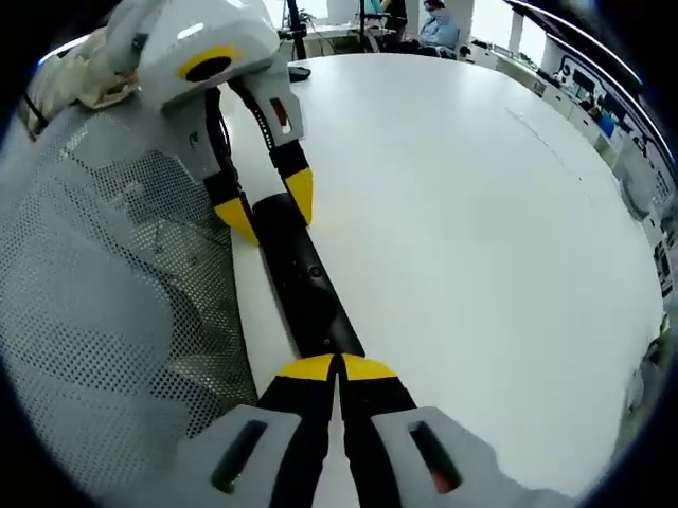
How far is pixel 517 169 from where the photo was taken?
8.56 inches

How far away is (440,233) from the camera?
178mm

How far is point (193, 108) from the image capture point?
0.311ft

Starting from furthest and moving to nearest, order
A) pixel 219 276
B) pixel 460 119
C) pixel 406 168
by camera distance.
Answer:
pixel 460 119
pixel 406 168
pixel 219 276

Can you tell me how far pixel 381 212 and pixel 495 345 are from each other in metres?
0.149

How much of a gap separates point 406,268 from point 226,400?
0.559ft

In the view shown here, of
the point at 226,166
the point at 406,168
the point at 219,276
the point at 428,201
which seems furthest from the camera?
the point at 406,168

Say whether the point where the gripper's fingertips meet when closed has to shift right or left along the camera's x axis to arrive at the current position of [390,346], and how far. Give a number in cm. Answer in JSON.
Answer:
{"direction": "right", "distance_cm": 2.5}

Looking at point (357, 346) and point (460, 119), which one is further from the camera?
point (460, 119)

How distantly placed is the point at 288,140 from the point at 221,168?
50 millimetres

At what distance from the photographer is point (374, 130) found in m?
0.254

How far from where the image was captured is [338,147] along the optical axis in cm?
23.9

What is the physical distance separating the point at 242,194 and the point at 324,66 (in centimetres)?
53.9

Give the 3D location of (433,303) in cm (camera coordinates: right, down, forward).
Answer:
(7.1, 3.6, 15.1)

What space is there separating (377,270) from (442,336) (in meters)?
0.070

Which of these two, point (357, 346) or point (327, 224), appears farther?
point (327, 224)

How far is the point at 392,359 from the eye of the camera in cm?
13.5

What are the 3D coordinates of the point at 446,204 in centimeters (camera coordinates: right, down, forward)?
(10.5, -4.8, 19.2)

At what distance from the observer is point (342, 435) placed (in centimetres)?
11.2

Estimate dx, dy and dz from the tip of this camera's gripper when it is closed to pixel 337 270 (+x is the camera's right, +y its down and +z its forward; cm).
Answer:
(-1.1, -4.3, 4.1)

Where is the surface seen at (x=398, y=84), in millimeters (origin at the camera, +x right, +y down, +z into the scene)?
(126, -350, 346)

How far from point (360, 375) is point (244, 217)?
131 mm

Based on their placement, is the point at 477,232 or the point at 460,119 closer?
the point at 477,232

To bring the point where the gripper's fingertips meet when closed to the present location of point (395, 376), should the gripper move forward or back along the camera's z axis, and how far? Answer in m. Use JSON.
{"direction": "back", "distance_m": 0.049}

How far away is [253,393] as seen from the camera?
13.2cm

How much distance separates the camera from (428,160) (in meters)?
0.223

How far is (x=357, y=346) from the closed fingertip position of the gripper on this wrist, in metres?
0.004
